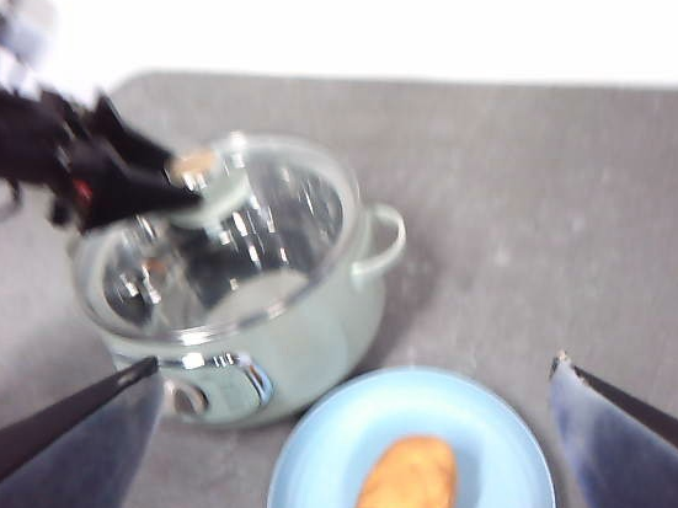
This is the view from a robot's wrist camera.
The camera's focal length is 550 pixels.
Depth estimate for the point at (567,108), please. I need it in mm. 697 millimetres.
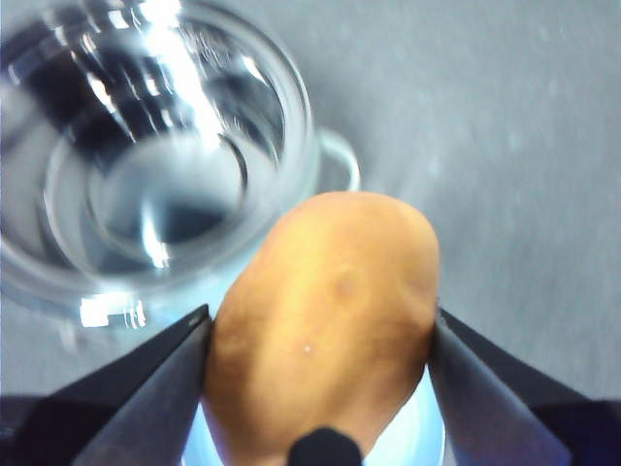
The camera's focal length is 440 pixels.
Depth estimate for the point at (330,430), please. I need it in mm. 80 millimetres.
